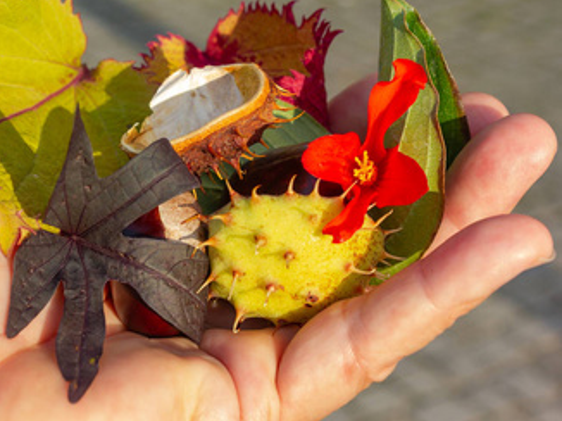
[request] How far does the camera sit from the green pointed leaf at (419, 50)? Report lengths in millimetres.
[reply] Around 322 millimetres.
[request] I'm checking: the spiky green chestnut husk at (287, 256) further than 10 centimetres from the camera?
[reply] Yes
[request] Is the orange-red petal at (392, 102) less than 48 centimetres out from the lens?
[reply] Yes
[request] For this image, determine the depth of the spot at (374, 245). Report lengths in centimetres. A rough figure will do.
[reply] About 31 centimetres.
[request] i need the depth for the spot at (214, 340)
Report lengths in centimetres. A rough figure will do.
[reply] Roughly 33 centimetres.
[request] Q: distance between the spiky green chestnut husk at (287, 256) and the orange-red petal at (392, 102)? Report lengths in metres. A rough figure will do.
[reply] They're about 0.05 metres apart.
